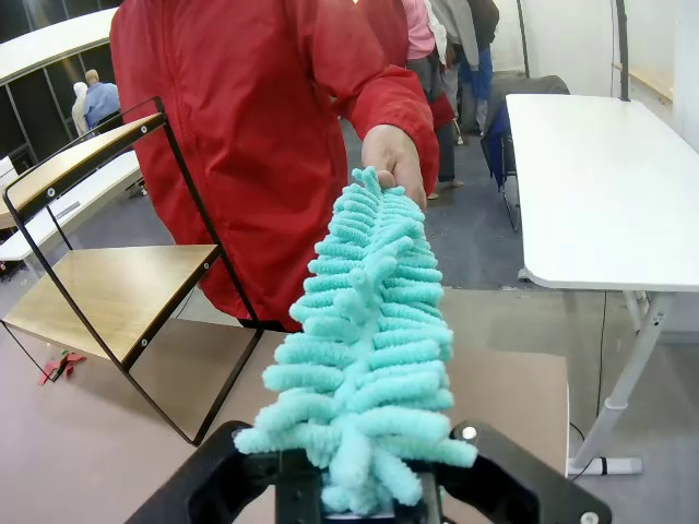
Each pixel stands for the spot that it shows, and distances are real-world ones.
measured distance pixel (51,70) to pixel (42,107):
0.6 metres
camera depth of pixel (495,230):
2.1 metres
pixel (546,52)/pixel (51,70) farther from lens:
pixel (51,70)
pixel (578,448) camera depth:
1.1 metres
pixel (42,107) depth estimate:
4.5 metres
